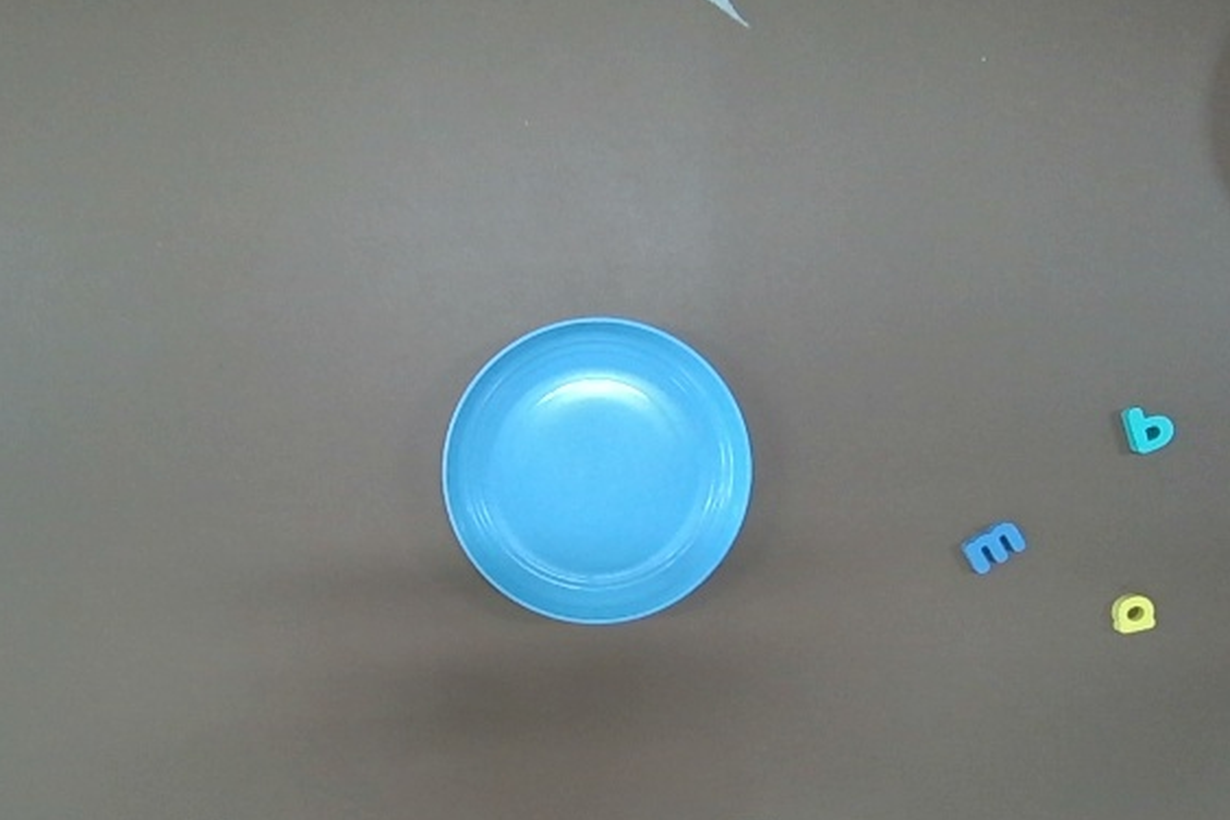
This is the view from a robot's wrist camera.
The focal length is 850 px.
Does the blue plate measure wider than 100 millimetres across? Yep.
